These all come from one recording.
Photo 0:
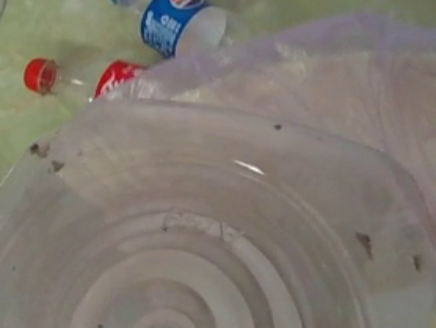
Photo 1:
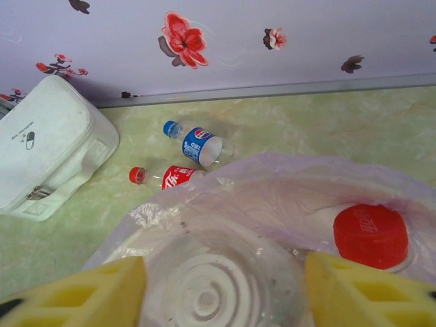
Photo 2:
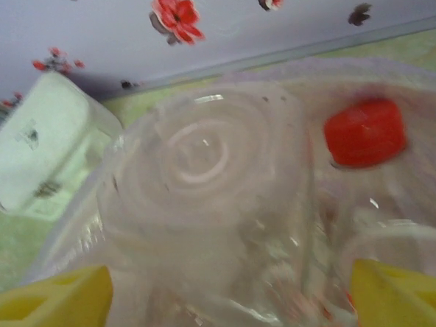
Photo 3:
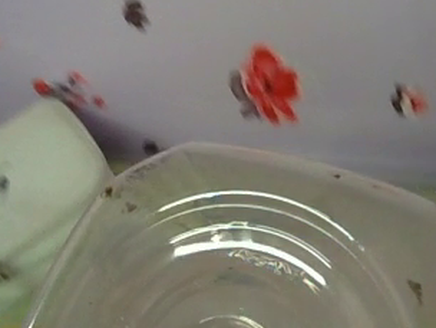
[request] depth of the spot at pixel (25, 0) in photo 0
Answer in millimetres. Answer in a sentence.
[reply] The camera is 579 millimetres from the spot at pixel (25, 0) in photo 0.
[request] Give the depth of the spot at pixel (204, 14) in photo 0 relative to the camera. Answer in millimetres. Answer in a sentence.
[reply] I'd say 471 millimetres.
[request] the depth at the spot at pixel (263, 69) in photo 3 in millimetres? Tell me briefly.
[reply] 634 millimetres from the camera.
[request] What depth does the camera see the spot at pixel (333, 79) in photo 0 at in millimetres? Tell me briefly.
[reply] 176 millimetres or so.
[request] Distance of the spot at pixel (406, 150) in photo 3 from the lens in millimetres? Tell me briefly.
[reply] 656 millimetres, roughly.
